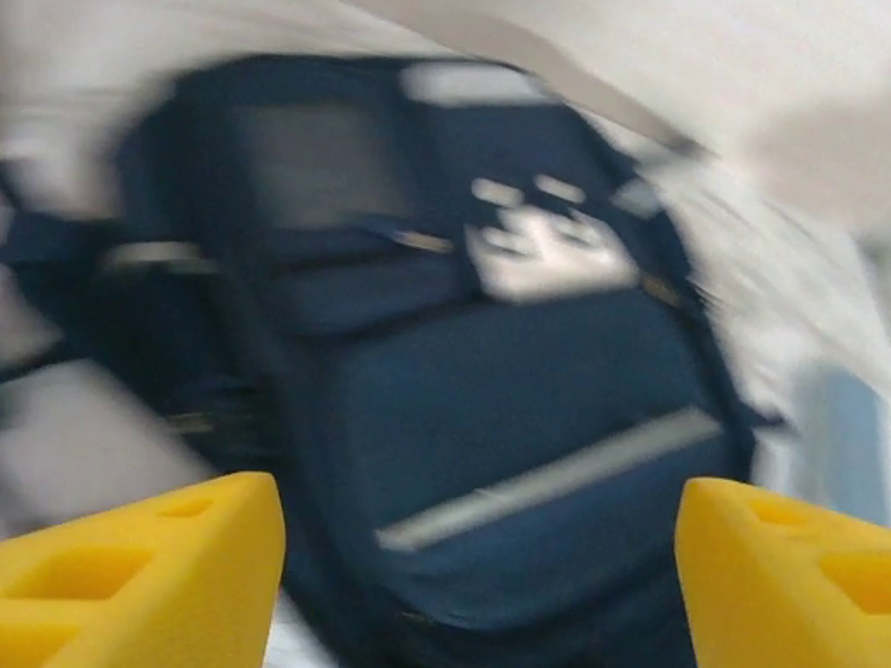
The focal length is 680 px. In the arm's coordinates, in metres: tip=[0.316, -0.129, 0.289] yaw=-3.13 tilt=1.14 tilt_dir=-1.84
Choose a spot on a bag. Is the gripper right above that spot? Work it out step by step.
Bag: at (494, 390)
Spot straight below the gripper: (186, 632)
Gap right in the image ≈ 0.137 m
Gap up in the image ≈ 0.131 m
Image right, in the arm's axes = (cos(yaw), sin(yaw)) = (cos(-3.13), sin(-3.13)) = (-1.000, -0.012)
Image up, in the arm's axes = (-sin(yaw), cos(yaw)) = (0.012, -1.000)
Move = gap right × image right + gap up × image up = 0.137 × (-1.000, -0.012) + 0.131 × (0.012, -1.000) = (-0.135, -0.133) m
Goal = tip + move = (0.316, -0.129) + (-0.135, -0.133) = (0.181, -0.262) m
Length of the move = √((-0.135)² + (-0.133)²) = 0.190 m
Lined up (within 0.02 m)? 0.190 ≥ 0.02, so no
